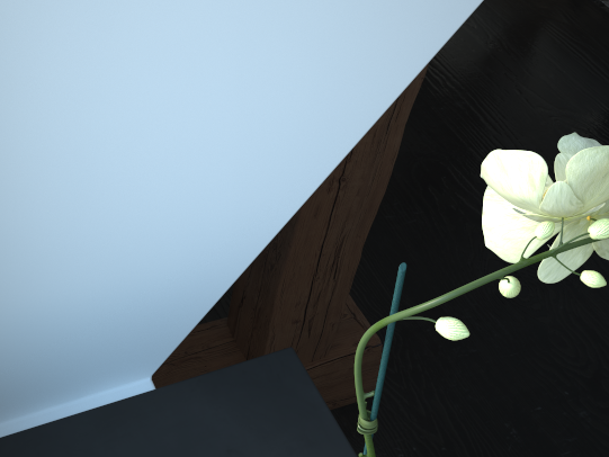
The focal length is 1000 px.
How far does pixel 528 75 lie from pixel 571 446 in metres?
1.29

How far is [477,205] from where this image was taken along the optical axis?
8.02 ft

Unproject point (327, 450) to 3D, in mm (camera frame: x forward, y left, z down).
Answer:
(740, -16, 164)

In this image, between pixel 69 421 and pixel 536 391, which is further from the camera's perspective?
pixel 536 391

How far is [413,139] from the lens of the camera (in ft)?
8.61

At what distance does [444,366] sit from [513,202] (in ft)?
5.87

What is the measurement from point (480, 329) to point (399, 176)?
520 mm

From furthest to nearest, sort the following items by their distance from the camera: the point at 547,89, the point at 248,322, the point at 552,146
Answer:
the point at 547,89
the point at 552,146
the point at 248,322

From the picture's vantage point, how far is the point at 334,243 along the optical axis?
1651mm

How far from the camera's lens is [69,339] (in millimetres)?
711

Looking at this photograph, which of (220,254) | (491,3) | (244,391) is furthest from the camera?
(491,3)

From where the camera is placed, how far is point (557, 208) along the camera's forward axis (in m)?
0.29

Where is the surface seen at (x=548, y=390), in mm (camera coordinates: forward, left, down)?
(2032, -490, 324)

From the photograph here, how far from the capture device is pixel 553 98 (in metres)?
2.81

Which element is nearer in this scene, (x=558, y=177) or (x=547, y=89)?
(x=558, y=177)

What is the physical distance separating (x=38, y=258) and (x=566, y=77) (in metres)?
2.47

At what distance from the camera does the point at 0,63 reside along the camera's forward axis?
55cm

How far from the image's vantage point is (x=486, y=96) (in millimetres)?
2796

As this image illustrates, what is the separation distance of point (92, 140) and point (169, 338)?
0.21 m

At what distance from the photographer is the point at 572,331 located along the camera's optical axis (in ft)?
7.08

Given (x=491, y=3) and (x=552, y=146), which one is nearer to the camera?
(x=552, y=146)

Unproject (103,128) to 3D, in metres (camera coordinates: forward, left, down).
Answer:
(0.60, 0.12, -0.06)

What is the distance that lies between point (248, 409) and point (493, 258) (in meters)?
1.62
